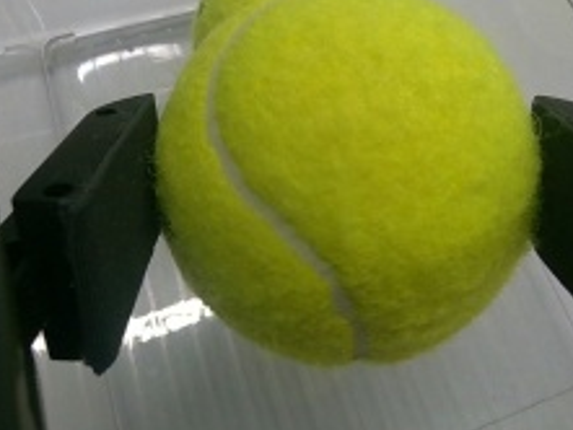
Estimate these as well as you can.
pixel <530, 195> depth from viewpoint: 9.6 cm
the tennis ball seen at <346, 169> to pixel <63, 410> straight line: 13.4 cm
closer to camera (pixel <237, 86> vs pixel <136, 343>): pixel <237, 86>
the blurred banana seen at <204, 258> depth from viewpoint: not in view
